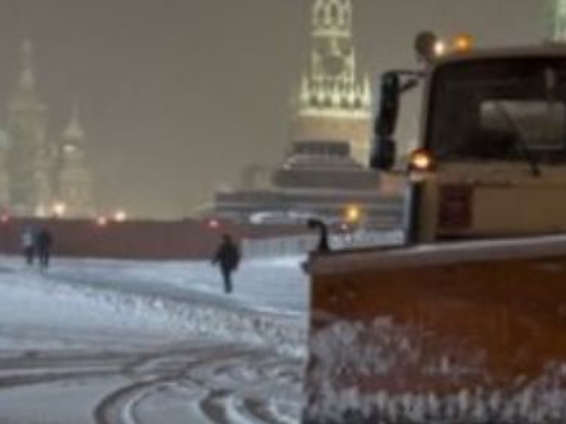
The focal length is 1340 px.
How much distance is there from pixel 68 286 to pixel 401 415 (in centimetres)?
2043

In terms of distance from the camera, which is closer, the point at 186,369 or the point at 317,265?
the point at 317,265

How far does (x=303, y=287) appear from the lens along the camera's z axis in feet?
106

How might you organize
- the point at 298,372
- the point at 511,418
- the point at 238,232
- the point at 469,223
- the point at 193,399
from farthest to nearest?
the point at 238,232
the point at 298,372
the point at 193,399
the point at 469,223
the point at 511,418

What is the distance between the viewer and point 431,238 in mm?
8276

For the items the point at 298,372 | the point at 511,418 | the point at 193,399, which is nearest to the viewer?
the point at 511,418

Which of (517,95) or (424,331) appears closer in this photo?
(424,331)

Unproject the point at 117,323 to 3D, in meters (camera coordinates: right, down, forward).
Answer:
(-2.33, 1.58, 19.04)

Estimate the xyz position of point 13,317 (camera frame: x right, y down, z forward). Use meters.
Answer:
(-3.85, 1.52, 19.40)

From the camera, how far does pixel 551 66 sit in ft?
27.9

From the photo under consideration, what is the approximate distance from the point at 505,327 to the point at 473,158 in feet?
7.64

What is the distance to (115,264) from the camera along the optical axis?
51.5m

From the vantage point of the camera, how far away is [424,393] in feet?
20.7

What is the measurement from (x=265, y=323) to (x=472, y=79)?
10466mm

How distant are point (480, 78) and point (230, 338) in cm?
910

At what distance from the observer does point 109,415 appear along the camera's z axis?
9.63m

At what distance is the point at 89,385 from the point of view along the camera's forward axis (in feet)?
37.6

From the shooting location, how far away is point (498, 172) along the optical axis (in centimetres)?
823

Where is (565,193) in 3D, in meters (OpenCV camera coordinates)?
(1.71, -0.12, 8.08)

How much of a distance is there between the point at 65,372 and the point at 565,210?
233 inches

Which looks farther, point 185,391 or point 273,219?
point 273,219

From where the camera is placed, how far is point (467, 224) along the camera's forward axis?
8183mm

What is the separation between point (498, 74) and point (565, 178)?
89cm
